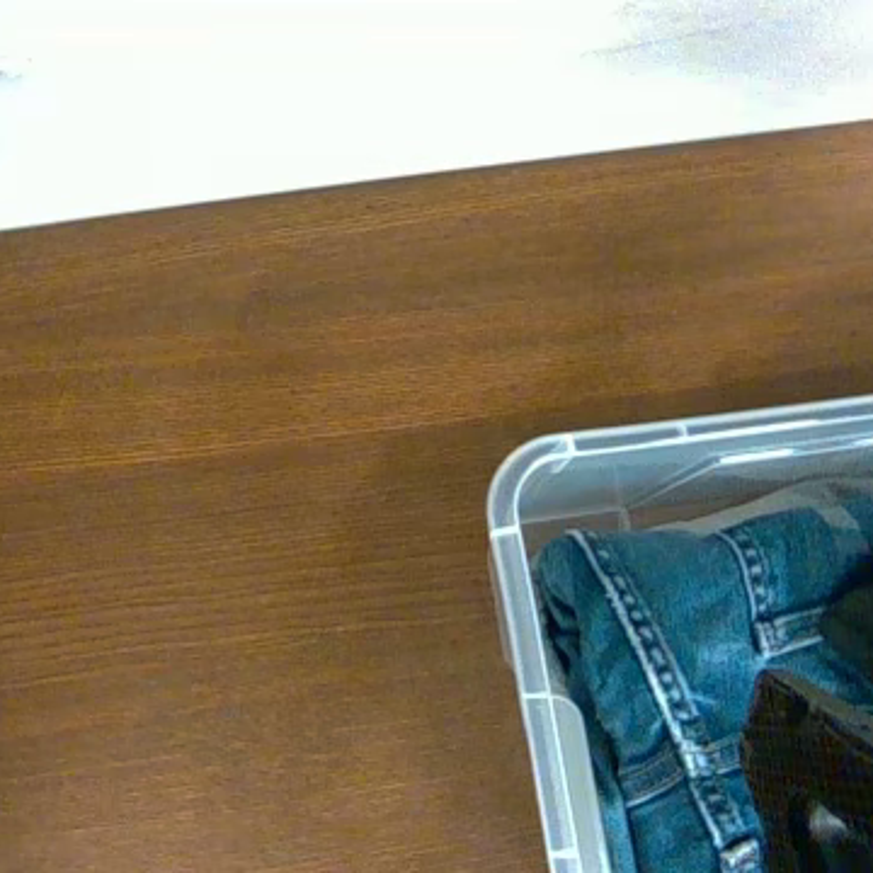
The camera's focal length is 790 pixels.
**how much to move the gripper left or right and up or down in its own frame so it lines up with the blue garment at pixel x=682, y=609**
It's 12.3 cm right and 12.1 cm down in the gripper's frame.

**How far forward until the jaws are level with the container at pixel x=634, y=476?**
22.0 cm ahead.

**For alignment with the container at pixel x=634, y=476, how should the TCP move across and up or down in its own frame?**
The in-plane displacement from the gripper axis to the container at pixel x=634, y=476 amounts to 11.3 cm right and 8.8 cm down.

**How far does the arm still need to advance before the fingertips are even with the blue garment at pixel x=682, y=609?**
17.3 cm from the fingertips.

